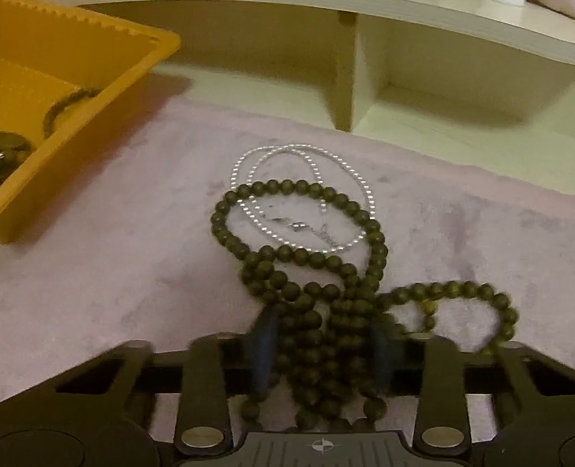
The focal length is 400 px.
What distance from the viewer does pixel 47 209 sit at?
23.1cm

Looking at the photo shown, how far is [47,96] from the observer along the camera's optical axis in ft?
1.021

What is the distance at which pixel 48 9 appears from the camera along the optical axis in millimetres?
287

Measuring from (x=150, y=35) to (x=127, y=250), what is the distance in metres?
0.173

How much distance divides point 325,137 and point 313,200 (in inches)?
2.52

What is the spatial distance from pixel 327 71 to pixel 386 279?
0.233 metres

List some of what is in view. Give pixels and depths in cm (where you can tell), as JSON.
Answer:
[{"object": "thin silver necklace", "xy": [301, 171]}, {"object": "pink cloth", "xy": [515, 237], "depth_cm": 19.3}, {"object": "long dark bead necklace", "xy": [307, 258]}, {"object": "tray", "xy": [66, 28], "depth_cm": 29.3}]

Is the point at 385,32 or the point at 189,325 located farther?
the point at 385,32

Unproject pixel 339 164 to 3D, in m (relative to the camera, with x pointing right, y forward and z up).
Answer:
(0.031, 0.242, 0.041)

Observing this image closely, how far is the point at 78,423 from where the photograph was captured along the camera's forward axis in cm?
5.7

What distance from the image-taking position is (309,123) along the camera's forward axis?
0.287m

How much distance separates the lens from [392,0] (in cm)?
19.6

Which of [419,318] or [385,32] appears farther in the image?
[385,32]

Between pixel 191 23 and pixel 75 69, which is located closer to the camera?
pixel 75 69

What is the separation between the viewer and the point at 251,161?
249 millimetres

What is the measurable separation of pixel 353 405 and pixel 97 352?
0.111 m

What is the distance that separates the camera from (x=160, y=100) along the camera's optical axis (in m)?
0.320

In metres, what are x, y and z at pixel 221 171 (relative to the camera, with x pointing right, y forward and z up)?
(-0.040, 0.244, 0.037)
